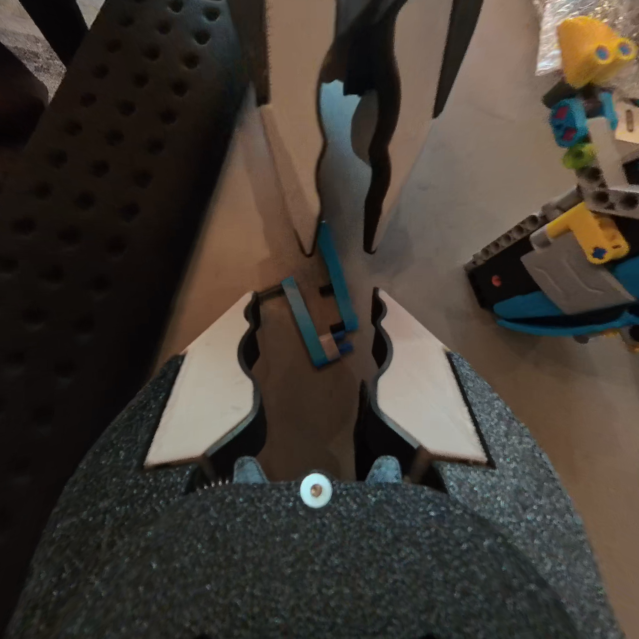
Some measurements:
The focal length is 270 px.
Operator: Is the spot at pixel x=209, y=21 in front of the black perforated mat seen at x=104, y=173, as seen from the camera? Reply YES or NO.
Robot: NO.
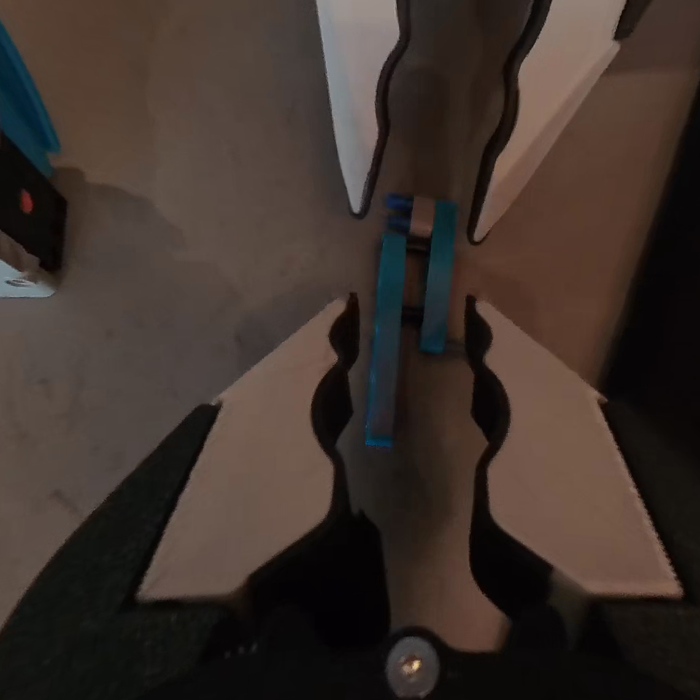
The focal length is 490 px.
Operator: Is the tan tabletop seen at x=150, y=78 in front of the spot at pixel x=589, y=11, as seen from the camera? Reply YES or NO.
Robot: NO.
